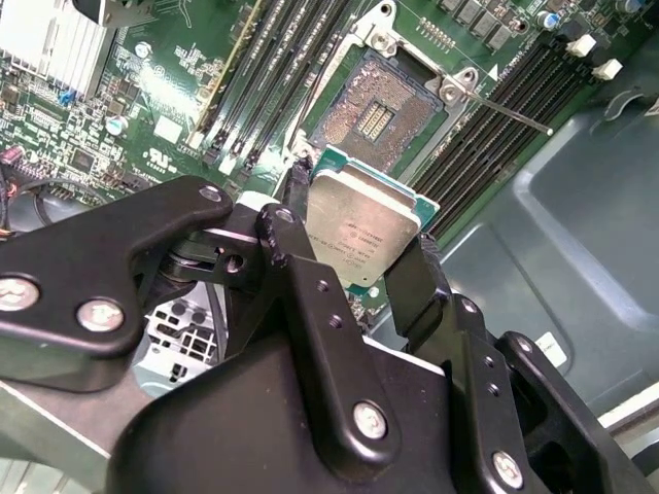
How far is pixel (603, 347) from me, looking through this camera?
~15.4cm
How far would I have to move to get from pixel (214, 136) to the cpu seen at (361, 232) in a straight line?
~12.3cm
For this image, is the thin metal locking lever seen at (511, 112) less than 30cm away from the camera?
yes
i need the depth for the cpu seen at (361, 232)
~15.2cm
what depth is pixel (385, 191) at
~14.9cm
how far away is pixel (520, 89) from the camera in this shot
~21.8cm
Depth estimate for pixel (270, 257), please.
~10.0cm
